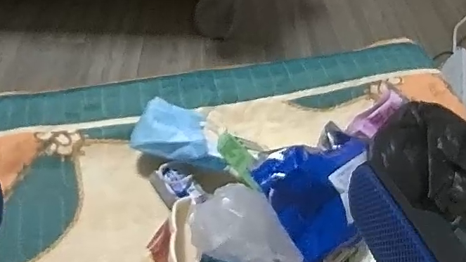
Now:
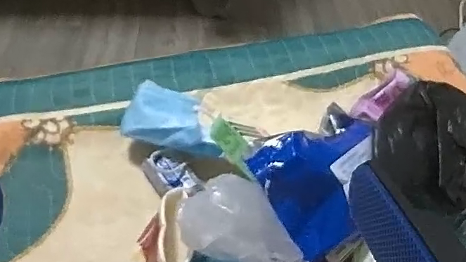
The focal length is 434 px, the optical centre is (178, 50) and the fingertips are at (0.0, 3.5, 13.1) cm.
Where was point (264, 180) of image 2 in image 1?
[268, 189]
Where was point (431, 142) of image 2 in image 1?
[422, 157]
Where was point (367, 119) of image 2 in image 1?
[363, 136]
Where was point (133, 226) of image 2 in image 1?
[142, 233]
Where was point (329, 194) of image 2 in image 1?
[328, 202]
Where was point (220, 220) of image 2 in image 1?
[229, 223]
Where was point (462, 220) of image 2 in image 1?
[453, 229]
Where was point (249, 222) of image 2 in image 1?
[255, 225]
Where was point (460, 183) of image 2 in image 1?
[448, 195]
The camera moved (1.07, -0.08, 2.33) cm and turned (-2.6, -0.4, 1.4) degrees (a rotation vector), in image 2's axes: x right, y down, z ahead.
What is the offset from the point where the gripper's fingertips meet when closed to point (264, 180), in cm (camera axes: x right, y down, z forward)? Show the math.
Same point in image 1: (268, 189)
Lens distortion: small
Corrected for the turn = (268, 189) rotated by (2.6, 0.4, -1.4) degrees = (273, 166)
Disparity in y = 166 - 180 = -14 px
Pixels from centre = 166 - 50 = 116 px
Depth = (focal length * move down - pixels from centre * move ahead) / disparity = (434 * (-0.08) - 116 * 2.33) / (-14) = (-34.72 - 270.28) / (-14) = -305 / (-14) = 21.8 cm
Right of the camera: about 4.5 cm
Down from the camera: about 6.9 cm
From the fingertips = (right, down, depth) - fingertips = (4.5, 6.9, 21.8) - (0.0, 3.5, 13.1) = (4.5, 3.4, 8.7) cm
Between the fingers? no
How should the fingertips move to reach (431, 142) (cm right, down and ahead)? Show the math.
Same point in image 1: (422, 157)
Lens distortion: too large to triangulate
Estimated depth: about 27.2 cm
Right of the camera: about 18.4 cm
Down from the camera: about 6.7 cm
From the fingertips = (right, down, depth) - fingertips = (18.4, 6.7, 27.2) - (0.0, 3.5, 13.1) = (18.4, 3.2, 14.1) cm
Between the fingers? no
